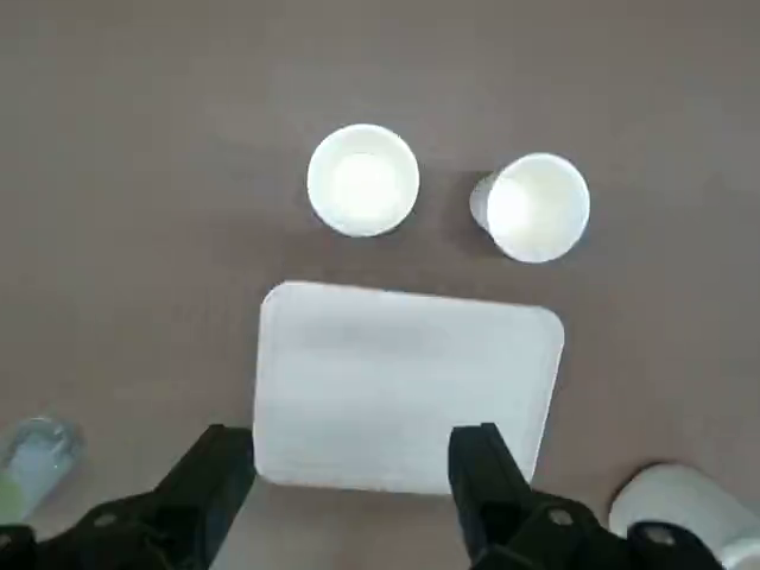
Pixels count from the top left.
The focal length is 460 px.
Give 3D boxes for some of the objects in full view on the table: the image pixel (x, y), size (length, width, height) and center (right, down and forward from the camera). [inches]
1. white cup: [534, 208]; [3.1, 3.0, 4.1]; [4.5, -2.6, 15.5] in

